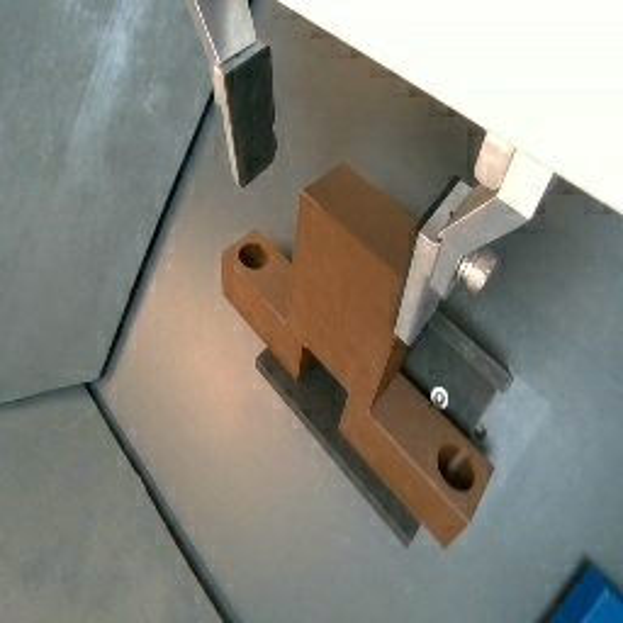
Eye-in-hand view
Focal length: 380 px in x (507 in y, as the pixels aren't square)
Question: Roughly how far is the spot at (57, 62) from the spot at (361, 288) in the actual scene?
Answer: 27.1cm

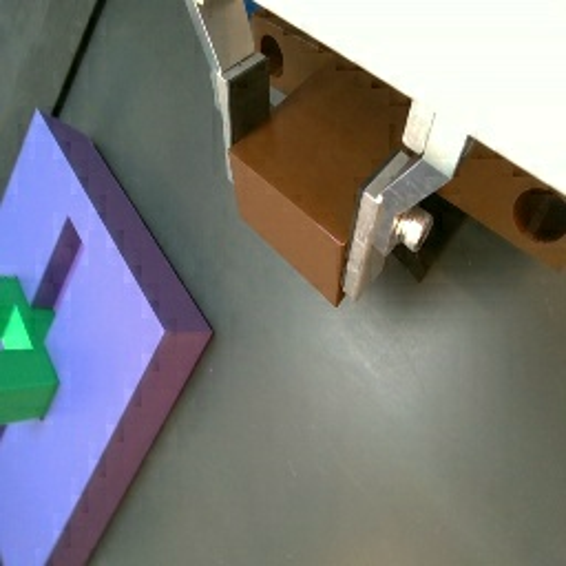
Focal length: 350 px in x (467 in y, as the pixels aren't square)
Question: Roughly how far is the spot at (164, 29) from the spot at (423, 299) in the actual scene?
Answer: 29.5cm

